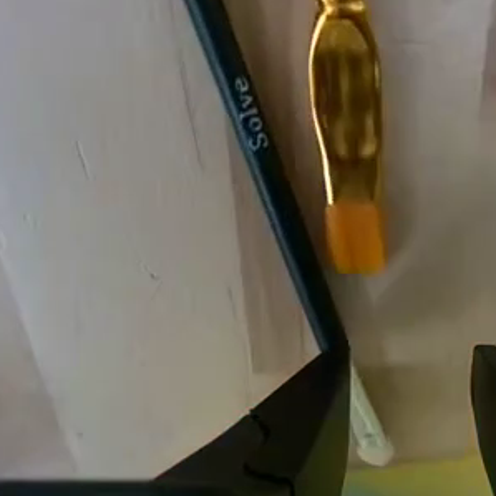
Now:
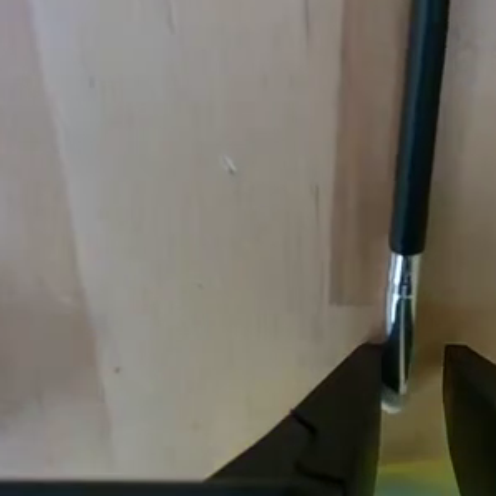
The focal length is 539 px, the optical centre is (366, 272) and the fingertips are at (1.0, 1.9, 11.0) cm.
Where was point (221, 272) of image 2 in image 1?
[157, 354]
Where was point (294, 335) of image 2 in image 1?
[229, 394]
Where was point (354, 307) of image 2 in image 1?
[277, 372]
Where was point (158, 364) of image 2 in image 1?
[114, 427]
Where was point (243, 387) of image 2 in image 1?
[188, 431]
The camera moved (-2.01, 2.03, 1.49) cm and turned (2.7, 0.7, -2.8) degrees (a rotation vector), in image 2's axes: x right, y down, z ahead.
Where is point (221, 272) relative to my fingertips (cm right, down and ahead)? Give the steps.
Match in image 1: (157, 354)
Lens distortion: small
Corrected for the turn = (157, 354) rotated by (-2.7, -0.7, 2.8) degrees = (143, 370)
Disparity in y = 370 - 272 = 98 px
Pixels from centre = 370 - 272 = 98 px
Depth = (focal length · move down - pixels from centre · move ahead) / disparity = (539 · 2.03 - 98 · 1.49) / 98 = (1094.17 - 146.02) / 98 = 948.15 / 98 = 9.7 cm
Right of the camera = (x - centre x) · depth / focal length = (221 - 366) · 9.7 / 539 = -2.6 cm
Down from the camera = (y - centre y) · depth / focal length = (272 - 272) · 9.7 / 539 = 0.0 cm
From the fingertips = (right, down, depth) - fingertips = (-2.6, 0.0, 9.7) - (1.0, 1.9, 11.0) = (-3.6, -1.9, -1.3) cm
Between the fingers? no
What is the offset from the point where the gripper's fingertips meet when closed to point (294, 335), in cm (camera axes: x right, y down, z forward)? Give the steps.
Match in image 1: (229, 394)
Lens distortion: small
Corrected for the turn = (229, 394) rotated by (-2.7, -0.7, 2.8) degrees = (214, 414)
Disparity in x = 214 - 294 = -80 px
Pixels from centre = 214 - 366 = -152 px
Depth = (focal length · move right - pixels from centre · move ahead) / disparity = (539 · (-2.01) - (-152) · 1.49) / (-80) = (-1083.39 - (-226.48)) / (-80) = -856.91 / (-80) = 10.7 cm
Right of the camera = (x - centre x) · depth / focal length = (294 - 366) · 10.7 / 539 = -1.4 cm
Down from the camera = (y - centre y) · depth / focal length = (335 - 272) · 10.7 / 539 = 1.3 cm
From the fingertips = (right, down, depth) - fingertips = (-1.4, 1.3, 10.7) - (1.0, 1.9, 11.0) = (-2.4, -0.6, -0.3) cm
Between the fingers? maybe
